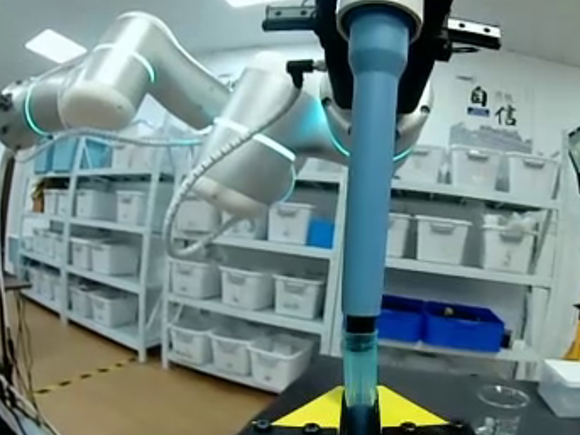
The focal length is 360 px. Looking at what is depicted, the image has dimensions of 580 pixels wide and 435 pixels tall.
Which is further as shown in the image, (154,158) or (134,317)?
(134,317)

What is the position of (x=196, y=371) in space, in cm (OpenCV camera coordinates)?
(-69.0, 103.9, 228.1)

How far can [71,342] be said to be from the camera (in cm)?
236.6

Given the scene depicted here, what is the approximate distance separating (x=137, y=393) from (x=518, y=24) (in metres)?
3.378

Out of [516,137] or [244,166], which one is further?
[516,137]

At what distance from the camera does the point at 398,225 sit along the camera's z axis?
184.6 centimetres

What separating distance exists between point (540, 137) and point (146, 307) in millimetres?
3101

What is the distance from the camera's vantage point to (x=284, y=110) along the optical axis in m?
0.301

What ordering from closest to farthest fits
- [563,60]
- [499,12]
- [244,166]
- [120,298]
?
1. [244,166]
2. [499,12]
3. [563,60]
4. [120,298]

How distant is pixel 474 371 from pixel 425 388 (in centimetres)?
167.6

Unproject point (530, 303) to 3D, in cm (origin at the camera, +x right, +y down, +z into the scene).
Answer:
(149.3, 52.1, 182.4)

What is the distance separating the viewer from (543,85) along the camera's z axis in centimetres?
201.8

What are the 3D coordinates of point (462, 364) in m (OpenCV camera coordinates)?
(1.019, 0.882, 1.833)

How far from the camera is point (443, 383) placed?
0.556 meters

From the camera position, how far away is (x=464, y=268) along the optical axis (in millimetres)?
1644

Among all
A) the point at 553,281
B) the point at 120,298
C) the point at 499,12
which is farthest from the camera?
the point at 120,298

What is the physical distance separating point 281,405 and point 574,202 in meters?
2.373

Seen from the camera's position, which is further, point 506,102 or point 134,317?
point 134,317

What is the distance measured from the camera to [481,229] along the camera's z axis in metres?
1.643

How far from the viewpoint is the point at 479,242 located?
1.787m

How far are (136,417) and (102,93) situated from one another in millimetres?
1707

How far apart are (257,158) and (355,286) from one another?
295mm

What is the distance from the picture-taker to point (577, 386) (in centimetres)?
36.5
